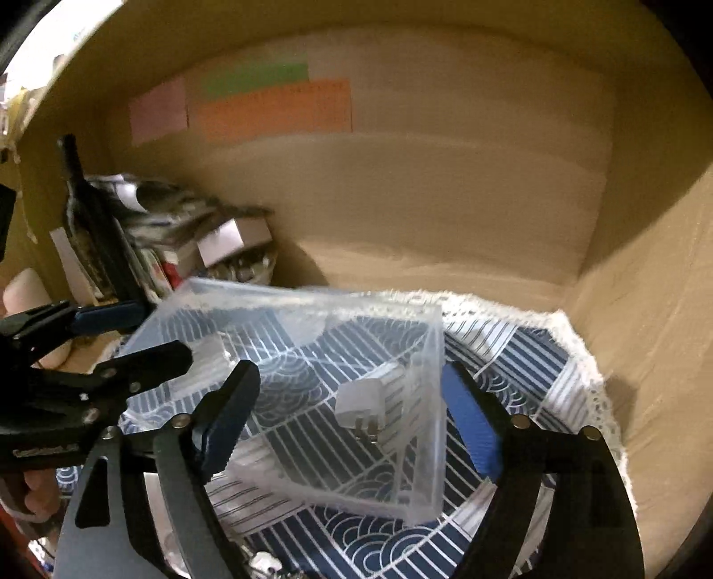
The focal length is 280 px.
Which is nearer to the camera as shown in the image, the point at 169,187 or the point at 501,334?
the point at 501,334

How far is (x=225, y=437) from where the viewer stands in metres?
0.075

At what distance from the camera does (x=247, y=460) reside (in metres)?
0.182

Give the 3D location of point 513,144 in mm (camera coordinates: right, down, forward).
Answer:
(175, -161, 223)

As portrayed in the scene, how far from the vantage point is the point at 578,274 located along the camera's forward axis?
0.276m

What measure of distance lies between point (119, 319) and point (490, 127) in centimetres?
37.2

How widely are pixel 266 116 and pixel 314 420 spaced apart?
0.333 m

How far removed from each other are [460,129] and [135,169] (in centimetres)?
51.3

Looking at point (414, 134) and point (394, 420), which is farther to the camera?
point (414, 134)

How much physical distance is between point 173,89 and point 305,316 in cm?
38.8

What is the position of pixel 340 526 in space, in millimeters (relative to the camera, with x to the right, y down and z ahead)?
(-6, 162, 142)

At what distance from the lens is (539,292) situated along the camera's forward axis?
0.313 metres

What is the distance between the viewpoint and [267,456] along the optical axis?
0.186 metres

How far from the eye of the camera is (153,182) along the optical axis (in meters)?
0.270

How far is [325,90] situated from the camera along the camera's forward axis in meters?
0.239

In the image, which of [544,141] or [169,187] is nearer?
[544,141]

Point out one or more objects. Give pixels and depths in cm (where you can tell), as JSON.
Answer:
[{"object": "plug adapter", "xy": [361, 403], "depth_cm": 19.4}, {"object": "wooden back wall", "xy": [445, 200], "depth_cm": 28.6}, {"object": "woven cloth mat", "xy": [526, 369], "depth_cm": 23.7}, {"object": "clear plastic bin", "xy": [427, 401]}]

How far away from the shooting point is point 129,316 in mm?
151
